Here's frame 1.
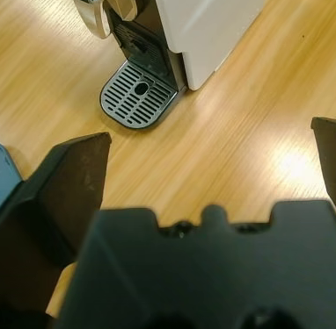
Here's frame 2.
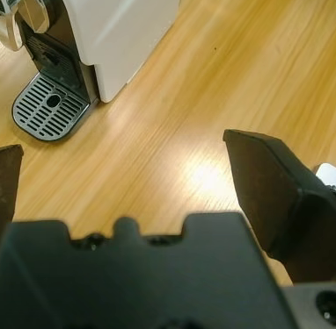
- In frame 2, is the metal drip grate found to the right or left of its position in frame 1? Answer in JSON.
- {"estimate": "left"}
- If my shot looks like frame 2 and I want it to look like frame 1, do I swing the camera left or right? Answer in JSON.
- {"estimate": "left"}
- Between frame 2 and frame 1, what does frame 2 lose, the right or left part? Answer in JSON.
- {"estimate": "left"}
